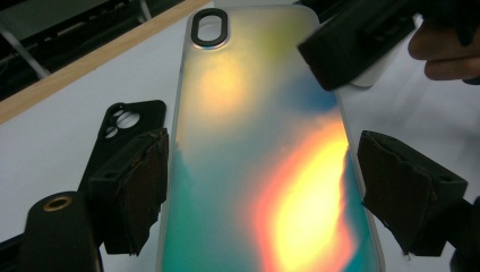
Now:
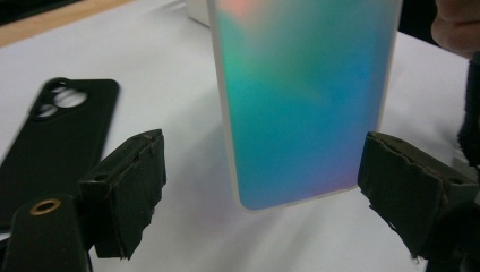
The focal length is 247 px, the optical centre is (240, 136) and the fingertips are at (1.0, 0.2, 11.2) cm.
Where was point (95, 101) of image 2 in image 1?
[147, 121]
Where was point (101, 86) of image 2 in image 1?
[150, 107]
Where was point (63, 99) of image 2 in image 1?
[122, 121]
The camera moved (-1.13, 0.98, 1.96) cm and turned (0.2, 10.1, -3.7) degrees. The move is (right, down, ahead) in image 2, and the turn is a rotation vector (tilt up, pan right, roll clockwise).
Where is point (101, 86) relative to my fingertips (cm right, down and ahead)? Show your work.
Match in image 1: (150, 107)
Lens distortion: small
Corrected for the turn = (150, 107) rotated by (-0.2, -10.1, 3.7) degrees = (99, 98)
Parallax in y = 98 - 86 = 12 px
Pixels from centre = 98 - 136 = -38 px
Depth = (focal length * move down - pixels from centre * move ahead) / parallax = (247 * 0.98 - (-38) * 1.96) / 12 = (242.06 - (-74.48)) / 12 = 316.54 / 12 = 26.4 cm
Right of the camera = (x - centre x) * depth / focal length = (101 - 240) * 26.4 / 247 = -14.9 cm
Down from the camera = (y - centre y) * depth / focal length = (86 - 136) * 26.4 / 247 = -5.3 cm
From the fingertips = (right, down, depth) - fingertips = (-14.9, -5.3, 26.4) - (1.0, 0.2, 11.2) = (-15.9, -5.5, 15.2) cm
Between the fingers? no
